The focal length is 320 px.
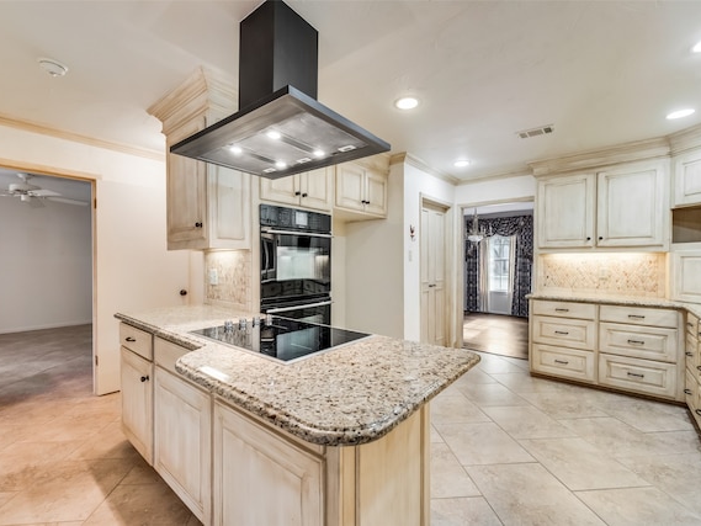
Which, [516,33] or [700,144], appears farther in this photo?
[700,144]

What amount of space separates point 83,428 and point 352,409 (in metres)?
2.79

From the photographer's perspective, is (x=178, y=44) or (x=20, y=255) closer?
(x=178, y=44)

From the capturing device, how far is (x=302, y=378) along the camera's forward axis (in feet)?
3.33

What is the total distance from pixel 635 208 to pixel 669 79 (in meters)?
1.57

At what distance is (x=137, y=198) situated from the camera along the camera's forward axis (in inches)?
127

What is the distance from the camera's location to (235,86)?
6.71ft

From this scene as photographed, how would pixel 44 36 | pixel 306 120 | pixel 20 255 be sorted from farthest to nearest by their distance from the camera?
pixel 20 255 → pixel 44 36 → pixel 306 120

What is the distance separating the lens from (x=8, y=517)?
1.56 meters

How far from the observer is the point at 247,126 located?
1260 mm

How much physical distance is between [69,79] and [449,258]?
13.9 ft

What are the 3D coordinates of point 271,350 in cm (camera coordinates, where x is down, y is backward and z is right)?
(37, -133, -34)

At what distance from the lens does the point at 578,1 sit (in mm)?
1433

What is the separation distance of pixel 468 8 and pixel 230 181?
1.66m

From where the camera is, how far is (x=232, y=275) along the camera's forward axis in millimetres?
2466

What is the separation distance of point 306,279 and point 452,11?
197cm

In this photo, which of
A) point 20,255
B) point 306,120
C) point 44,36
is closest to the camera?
point 306,120

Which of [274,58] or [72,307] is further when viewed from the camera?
[72,307]

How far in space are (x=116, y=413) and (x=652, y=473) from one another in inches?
154

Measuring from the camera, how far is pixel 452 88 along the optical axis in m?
2.13

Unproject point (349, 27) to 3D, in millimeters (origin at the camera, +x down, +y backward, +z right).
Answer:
(-1142, -1534, -10)

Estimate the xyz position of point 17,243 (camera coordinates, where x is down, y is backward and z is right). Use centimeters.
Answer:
(-36, -557, -611)

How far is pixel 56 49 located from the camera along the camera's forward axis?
1.67m
